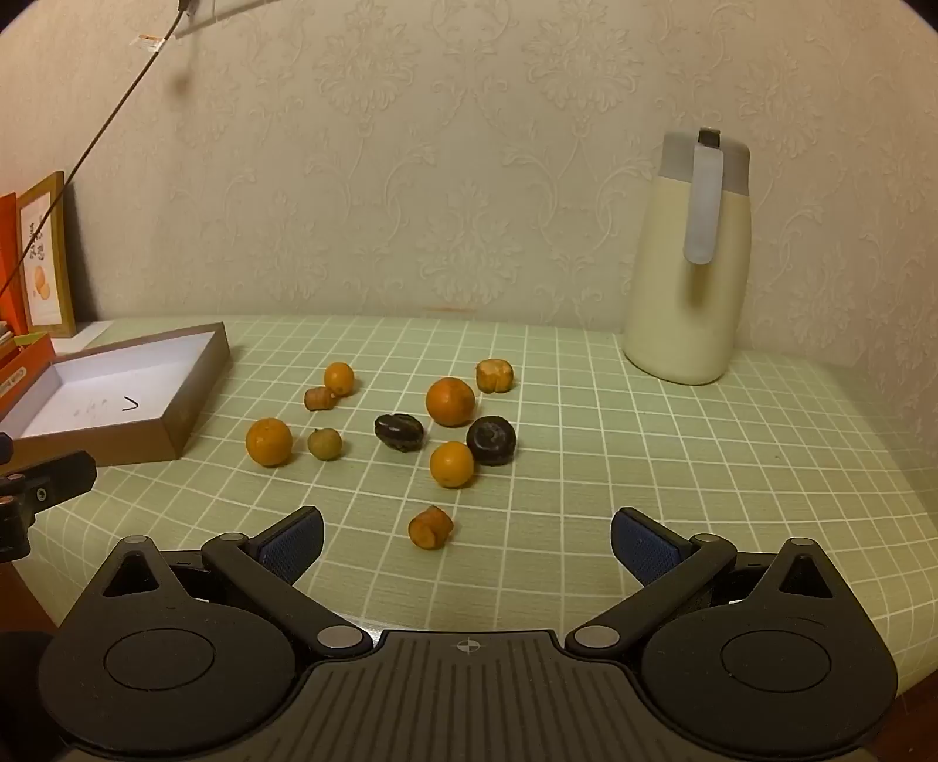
Query: Width of the smaller orange seen at <451, 461> please.
Result: 33mm
Query: which is deeper the shallow white brown-edged cardboard tray or the smaller orange seen at <451, 461>
Result: the shallow white brown-edged cardboard tray
Query: The cream thermos jug seen at <692, 258> to the shallow white brown-edged cardboard tray seen at <125, 400>, how far?
Result: 636mm
